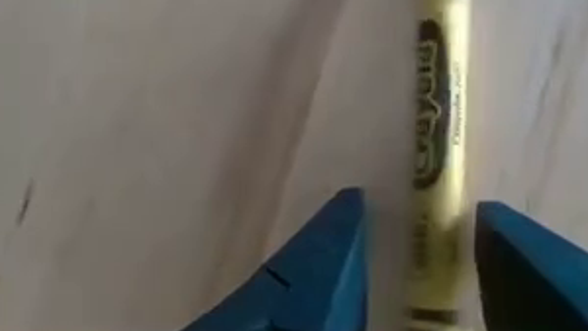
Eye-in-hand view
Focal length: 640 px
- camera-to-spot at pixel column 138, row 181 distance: 5 inches
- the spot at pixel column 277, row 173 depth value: 5 inches
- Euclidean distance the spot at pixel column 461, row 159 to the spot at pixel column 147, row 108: 2 inches
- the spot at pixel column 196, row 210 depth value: 5 inches
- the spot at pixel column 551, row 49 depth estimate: 4 inches
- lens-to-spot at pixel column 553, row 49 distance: 4 inches
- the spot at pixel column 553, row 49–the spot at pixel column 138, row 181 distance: 3 inches
